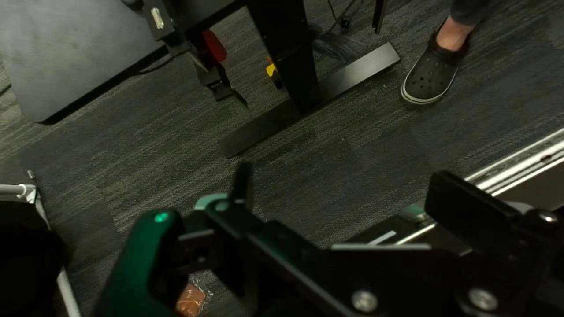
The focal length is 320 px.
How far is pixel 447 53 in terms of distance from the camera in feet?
2.954

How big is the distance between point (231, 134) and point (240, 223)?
0.974 meters

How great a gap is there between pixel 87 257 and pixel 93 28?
957 millimetres

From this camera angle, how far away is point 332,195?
0.990 meters

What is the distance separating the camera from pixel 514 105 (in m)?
0.938

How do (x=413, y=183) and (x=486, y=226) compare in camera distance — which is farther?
(x=413, y=183)

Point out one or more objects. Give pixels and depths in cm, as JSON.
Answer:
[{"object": "carpet", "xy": [335, 184], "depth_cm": 99.4}, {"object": "leg", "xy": [454, 37], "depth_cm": 87.3}, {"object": "clog", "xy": [429, 76], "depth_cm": 92.9}]

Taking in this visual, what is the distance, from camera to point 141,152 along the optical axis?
1.129m

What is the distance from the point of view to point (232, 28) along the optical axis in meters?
1.143

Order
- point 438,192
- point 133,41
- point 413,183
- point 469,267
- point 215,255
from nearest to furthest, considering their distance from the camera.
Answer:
point 469,267 < point 215,255 < point 438,192 < point 133,41 < point 413,183

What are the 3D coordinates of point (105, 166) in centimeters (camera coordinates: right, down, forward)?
(-62.9, 2.5, 114.7)

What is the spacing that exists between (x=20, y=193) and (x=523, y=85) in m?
1.662

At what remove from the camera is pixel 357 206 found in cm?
97.1

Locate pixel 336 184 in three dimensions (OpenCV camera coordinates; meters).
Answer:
(0.165, 0.075, 0.993)

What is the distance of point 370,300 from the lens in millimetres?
67

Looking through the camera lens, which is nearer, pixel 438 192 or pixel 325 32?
pixel 438 192

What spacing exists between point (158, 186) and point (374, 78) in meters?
0.798

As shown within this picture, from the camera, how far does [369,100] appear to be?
1.018 metres
